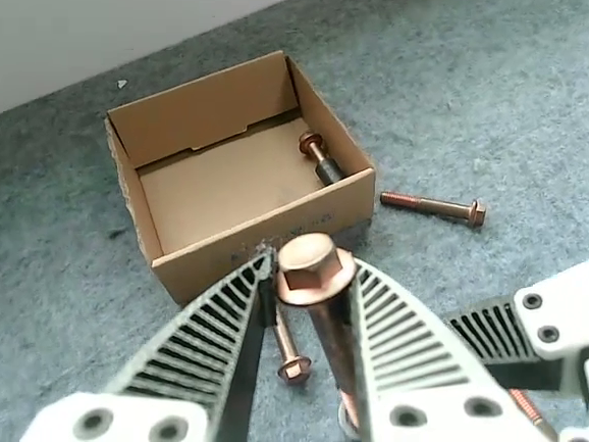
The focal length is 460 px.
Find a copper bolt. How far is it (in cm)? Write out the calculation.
Position in the image: (472, 212)
Endpoints: (383, 204), (484, 214)
Apparent size = sqrt((484 - 383)**2 + (214 - 204)**2) = 101 px
Actual size ~ 7.1 cm
Depth = focal length * actual size / apparent size = 460 * 7.1 / 101 = 32.3 cm
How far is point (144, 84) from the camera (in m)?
0.457
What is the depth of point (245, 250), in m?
0.296
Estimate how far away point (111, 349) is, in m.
0.297
